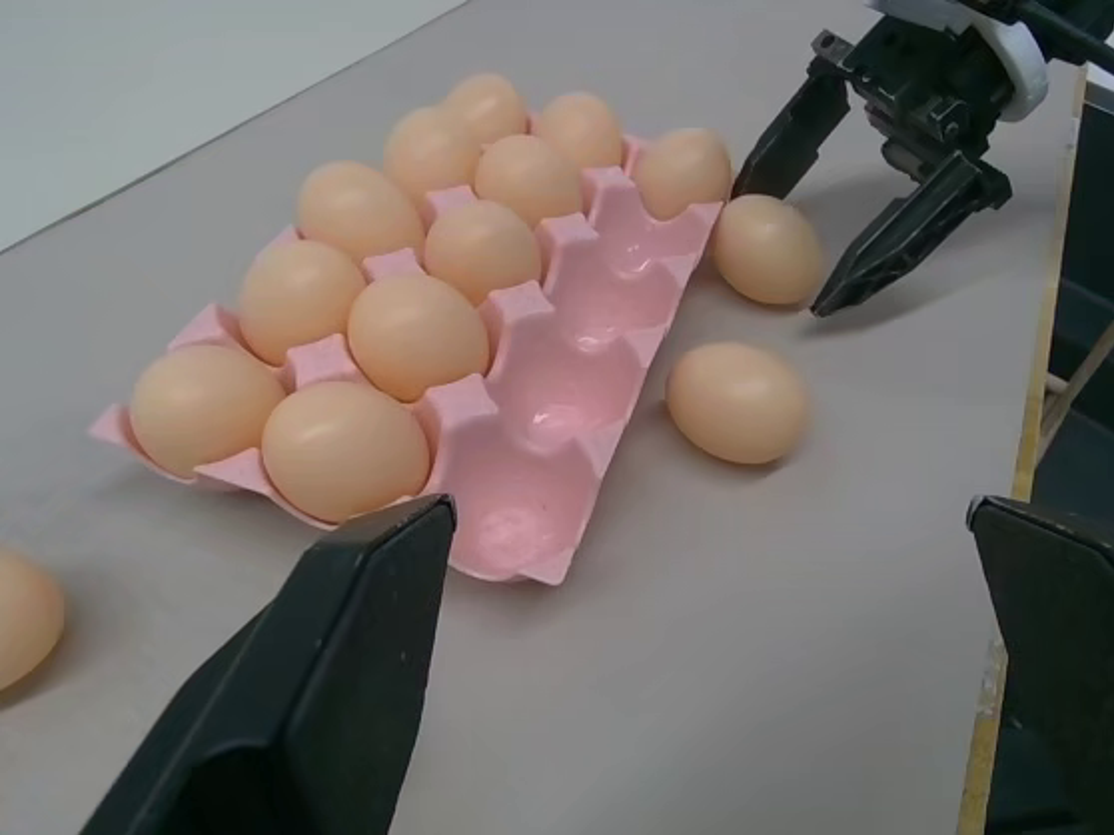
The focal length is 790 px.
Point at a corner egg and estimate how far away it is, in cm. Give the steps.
Pixel: (769, 248)
Edges: (746, 298), (792, 207)
Span in the image = sqrt((792 - 746)^2 + (298 - 207)^2) = 102 px
True span ≈ 3.9 cm
Distance = focal length * true span / span in the image = 790 * 3.9 / 102 = 30.2 cm
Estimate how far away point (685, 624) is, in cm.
22.1
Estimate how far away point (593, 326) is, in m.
0.277
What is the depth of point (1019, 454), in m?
0.281
